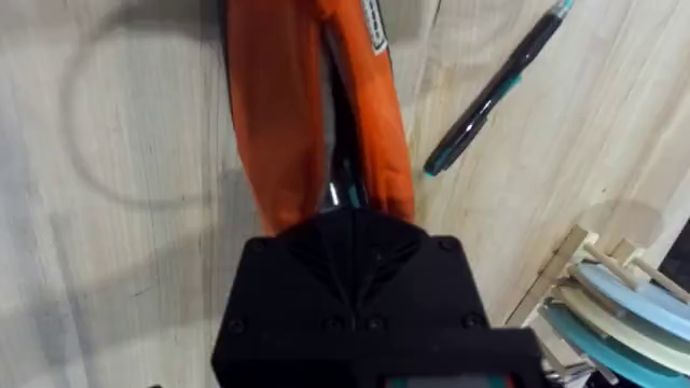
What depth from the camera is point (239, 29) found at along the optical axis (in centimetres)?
18.2

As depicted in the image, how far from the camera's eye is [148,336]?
1.014ft

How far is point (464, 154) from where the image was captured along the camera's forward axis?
0.293m

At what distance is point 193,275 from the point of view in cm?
29.1

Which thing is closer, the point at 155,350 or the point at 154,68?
the point at 154,68

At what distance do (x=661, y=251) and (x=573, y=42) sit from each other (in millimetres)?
268

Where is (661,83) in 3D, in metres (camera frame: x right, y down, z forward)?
(0.239, -0.081, 0.302)

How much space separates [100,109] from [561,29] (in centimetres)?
29.2

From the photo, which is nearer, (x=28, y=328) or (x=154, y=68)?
(x=154, y=68)

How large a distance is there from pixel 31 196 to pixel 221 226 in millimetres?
112

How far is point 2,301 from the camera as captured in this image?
267mm

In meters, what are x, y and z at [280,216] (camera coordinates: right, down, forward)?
(-0.035, 0.014, 0.198)

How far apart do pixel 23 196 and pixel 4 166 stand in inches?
0.81

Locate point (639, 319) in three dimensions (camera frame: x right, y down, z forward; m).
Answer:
(0.221, 0.100, 0.301)

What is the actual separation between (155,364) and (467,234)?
0.918 feet

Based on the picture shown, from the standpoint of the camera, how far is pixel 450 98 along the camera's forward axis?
26.9cm

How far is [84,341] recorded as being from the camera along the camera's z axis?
297mm

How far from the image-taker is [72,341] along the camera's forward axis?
0.295 meters

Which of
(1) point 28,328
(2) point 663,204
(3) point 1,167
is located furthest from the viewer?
(2) point 663,204

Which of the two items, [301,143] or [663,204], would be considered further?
[663,204]

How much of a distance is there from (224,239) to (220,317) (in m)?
0.075

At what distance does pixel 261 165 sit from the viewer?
19.7 centimetres

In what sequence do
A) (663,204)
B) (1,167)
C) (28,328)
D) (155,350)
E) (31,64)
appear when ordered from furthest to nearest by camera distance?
(663,204)
(155,350)
(28,328)
(1,167)
(31,64)
